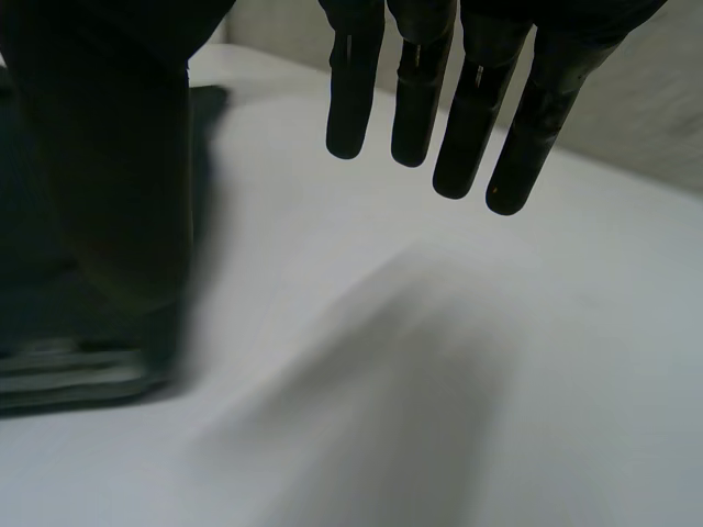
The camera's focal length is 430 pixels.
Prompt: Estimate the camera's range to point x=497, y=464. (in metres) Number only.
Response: 0.207

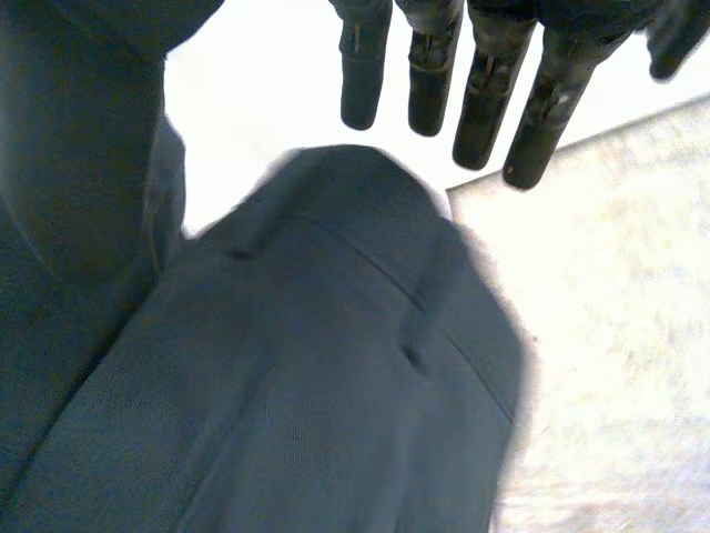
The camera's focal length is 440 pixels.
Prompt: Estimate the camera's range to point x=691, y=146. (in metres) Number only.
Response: 0.674

